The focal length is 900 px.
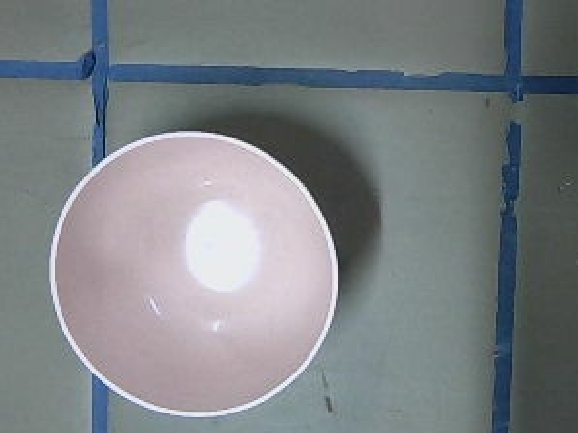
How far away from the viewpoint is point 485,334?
52.6cm

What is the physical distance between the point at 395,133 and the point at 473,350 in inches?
5.35

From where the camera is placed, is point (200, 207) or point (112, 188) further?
point (200, 207)

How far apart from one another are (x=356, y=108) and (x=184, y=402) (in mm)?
187

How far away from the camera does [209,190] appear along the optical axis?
530 mm

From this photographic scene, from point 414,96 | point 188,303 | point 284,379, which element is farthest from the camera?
point 188,303

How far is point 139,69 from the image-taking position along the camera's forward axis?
21.00 inches

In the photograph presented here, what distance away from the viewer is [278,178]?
1.614ft

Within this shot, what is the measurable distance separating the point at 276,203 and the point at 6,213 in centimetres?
16.5

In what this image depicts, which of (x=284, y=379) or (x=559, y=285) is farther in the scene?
(x=559, y=285)

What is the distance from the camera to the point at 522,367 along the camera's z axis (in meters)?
0.53

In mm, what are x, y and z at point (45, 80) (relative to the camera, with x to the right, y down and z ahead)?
(-141, -80, 544)

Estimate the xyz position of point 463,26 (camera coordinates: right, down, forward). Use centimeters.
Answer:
(9.8, -10.8, 49.9)

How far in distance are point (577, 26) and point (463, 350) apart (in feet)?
0.65

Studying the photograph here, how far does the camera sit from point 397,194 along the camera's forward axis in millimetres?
521

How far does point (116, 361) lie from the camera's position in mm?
508

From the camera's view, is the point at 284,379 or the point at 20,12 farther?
the point at 20,12

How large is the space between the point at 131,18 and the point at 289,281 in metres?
0.18

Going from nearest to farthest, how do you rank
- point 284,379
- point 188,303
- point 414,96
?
1. point 284,379
2. point 414,96
3. point 188,303

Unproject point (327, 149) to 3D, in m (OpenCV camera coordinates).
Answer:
(0.022, -0.039, 0.523)

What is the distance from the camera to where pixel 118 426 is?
22.56 inches

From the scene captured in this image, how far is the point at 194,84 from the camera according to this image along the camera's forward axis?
20.88 inches

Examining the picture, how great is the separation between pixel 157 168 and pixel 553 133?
0.22m
